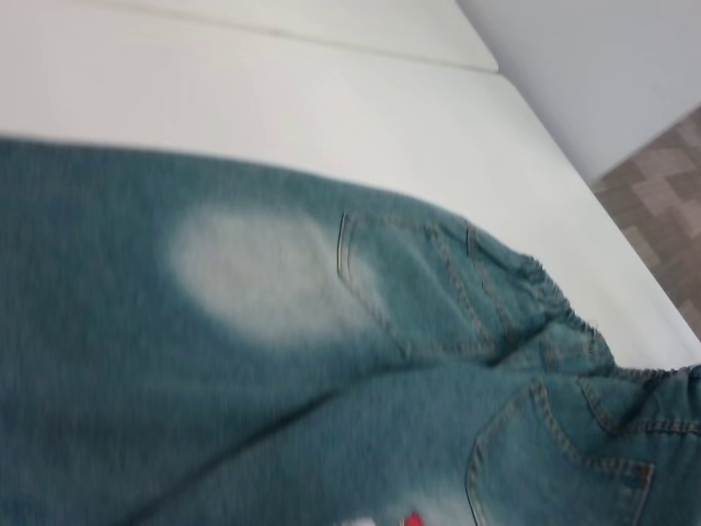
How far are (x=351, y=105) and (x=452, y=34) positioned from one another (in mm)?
363

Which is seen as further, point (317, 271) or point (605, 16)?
point (605, 16)

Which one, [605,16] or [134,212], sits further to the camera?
[605,16]

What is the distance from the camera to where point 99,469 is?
0.268 metres

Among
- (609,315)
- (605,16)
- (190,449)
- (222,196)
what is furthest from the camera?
(605,16)

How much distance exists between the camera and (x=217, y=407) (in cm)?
31.4

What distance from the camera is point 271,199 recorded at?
0.429 meters

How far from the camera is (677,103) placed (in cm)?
82.8

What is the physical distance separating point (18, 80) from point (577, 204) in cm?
65.5

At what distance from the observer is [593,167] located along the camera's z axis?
0.904m

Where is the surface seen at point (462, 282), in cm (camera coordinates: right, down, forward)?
(9.1, 1.2, 51.0)

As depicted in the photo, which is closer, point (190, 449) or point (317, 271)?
point (190, 449)

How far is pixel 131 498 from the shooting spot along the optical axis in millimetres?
269

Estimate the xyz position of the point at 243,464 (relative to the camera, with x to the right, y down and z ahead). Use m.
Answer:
(-0.045, 0.089, 0.302)

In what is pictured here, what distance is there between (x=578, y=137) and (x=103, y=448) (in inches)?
31.39

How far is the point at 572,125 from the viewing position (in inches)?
35.81

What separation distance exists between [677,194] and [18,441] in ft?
13.595

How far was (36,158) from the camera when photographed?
336mm

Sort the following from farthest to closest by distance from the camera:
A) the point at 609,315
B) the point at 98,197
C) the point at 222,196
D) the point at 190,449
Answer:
the point at 609,315
the point at 222,196
the point at 98,197
the point at 190,449

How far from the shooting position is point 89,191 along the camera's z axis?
343 millimetres

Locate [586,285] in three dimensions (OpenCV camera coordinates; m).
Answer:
(0.255, 0.020, 0.702)

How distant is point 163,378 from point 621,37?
776 millimetres

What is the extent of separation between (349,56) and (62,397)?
46.6cm
